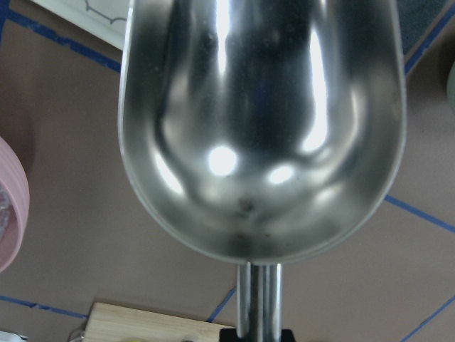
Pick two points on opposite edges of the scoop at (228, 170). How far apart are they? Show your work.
Physical size ≈ 9.9 cm
Opposite edges: (126, 170), (396, 170)
Size in pixels = 396 - 126 = 270 px
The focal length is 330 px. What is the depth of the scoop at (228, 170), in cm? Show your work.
Distance = focal length × physical size / size in pixels = 330 × 9.9 / 270 = 12.1 cm
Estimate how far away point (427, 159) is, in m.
0.443
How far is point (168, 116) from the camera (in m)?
0.124
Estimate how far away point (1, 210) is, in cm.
34.0
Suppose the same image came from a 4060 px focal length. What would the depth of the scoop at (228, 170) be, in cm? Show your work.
Distance = focal length × physical size / size in pixels = 4060 × 9.9 / 270 = 148.9 cm
